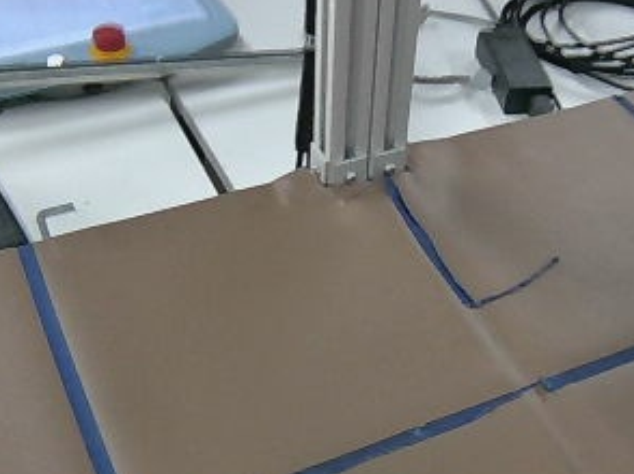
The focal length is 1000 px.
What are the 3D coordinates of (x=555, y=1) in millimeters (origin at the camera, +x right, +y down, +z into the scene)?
(255, -253, 1064)

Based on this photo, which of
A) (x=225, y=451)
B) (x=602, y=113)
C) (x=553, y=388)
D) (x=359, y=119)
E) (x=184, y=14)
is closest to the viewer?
(x=225, y=451)

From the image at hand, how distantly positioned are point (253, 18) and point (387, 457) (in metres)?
0.600

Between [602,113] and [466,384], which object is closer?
[466,384]

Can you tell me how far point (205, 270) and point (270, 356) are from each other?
0.084 meters

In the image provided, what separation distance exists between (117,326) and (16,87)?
324 millimetres

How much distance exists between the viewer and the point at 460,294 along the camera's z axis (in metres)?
0.645

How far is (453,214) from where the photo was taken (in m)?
0.704

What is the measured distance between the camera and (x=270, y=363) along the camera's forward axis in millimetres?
598

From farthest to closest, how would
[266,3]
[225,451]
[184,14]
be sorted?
1. [266,3]
2. [184,14]
3. [225,451]

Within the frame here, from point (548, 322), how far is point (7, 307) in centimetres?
33.5

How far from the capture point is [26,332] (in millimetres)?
610

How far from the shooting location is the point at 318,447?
554 millimetres

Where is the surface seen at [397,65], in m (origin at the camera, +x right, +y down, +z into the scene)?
(0.054, -0.113, 0.661)

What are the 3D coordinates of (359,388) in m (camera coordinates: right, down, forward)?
(0.025, 0.089, 0.585)

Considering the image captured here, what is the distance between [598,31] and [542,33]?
0.219ft

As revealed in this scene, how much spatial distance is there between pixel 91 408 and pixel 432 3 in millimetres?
661

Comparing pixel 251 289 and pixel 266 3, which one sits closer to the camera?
pixel 251 289

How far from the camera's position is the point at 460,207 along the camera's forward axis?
2.323 ft

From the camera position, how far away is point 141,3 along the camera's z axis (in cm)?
98.6

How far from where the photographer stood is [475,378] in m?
0.594

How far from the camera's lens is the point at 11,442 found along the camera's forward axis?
553 mm

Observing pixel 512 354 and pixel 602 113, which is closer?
pixel 512 354
